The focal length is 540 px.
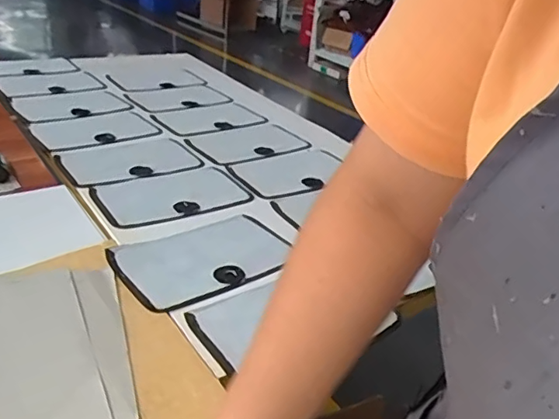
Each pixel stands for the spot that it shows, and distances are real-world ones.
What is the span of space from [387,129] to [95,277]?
18.69 inches

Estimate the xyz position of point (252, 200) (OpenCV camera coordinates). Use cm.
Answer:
(-4.1, -1.4, 82.8)

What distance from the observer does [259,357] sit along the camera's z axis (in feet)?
1.063

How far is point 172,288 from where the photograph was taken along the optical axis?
2.054ft

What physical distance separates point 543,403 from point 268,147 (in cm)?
91.0

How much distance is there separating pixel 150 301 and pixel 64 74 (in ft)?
2.928

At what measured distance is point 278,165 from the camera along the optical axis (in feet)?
3.201

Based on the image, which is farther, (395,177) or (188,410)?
(188,410)

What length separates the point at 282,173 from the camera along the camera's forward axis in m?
0.957

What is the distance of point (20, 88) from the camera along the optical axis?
3.940ft

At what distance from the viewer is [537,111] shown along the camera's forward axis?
16.3 centimetres

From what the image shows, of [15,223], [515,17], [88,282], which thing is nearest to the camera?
[515,17]

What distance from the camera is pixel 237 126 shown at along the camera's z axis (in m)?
1.113

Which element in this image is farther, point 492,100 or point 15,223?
point 15,223

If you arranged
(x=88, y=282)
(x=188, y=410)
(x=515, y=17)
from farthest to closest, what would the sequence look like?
(x=88, y=282), (x=188, y=410), (x=515, y=17)

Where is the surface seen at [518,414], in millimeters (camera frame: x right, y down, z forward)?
(68, 58, 150)

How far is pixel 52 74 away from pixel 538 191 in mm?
1329

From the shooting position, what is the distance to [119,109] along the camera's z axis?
1139 mm

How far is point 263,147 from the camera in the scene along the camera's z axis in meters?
1.007

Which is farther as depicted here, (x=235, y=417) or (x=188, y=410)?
(x=188, y=410)

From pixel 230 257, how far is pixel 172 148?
1.172 ft

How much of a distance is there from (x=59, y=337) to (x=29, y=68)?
97.6 cm

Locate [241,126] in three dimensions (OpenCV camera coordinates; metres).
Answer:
(-0.076, -0.169, 1.104)
